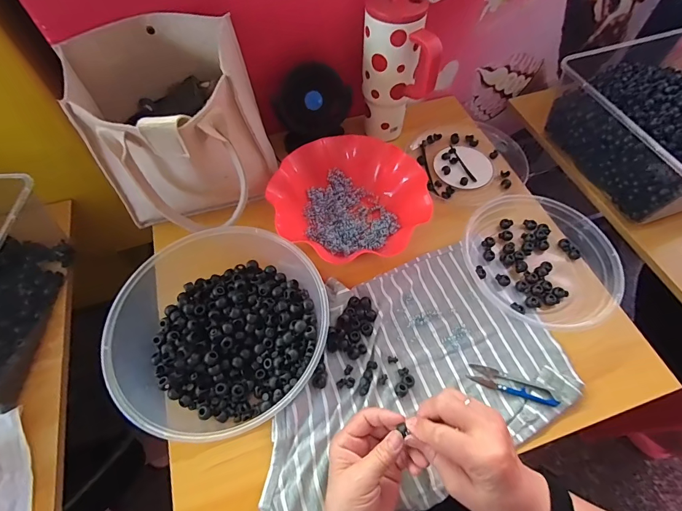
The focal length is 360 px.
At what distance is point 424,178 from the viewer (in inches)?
20.49

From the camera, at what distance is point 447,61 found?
0.67 m

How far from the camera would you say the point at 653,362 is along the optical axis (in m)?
0.45

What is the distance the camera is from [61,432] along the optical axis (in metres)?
0.46

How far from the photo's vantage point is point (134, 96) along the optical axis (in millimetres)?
514

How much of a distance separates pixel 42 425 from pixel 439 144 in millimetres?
718

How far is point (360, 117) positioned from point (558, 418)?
540 mm

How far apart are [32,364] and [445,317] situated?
0.56m

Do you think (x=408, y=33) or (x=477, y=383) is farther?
(x=408, y=33)

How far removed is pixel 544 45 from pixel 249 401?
2.723ft

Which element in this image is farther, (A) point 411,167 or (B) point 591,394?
(A) point 411,167

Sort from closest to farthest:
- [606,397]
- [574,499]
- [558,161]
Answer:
[574,499] < [606,397] < [558,161]

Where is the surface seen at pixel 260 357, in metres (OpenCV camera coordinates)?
(-0.097, 0.122, 0.430)

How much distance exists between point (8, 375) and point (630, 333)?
800mm

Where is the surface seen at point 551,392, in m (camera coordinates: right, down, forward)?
(0.248, 0.161, 0.423)

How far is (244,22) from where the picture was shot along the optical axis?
1.805 ft

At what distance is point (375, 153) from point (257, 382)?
38.4 cm

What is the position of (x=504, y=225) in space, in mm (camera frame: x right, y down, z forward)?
(247, -45, 544)

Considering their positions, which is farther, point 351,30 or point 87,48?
point 351,30

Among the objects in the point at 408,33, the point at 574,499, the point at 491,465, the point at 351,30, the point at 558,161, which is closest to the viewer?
the point at 491,465

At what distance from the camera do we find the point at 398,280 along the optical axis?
502 millimetres

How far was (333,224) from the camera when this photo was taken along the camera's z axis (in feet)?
1.77

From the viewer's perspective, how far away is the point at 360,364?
1.455 feet
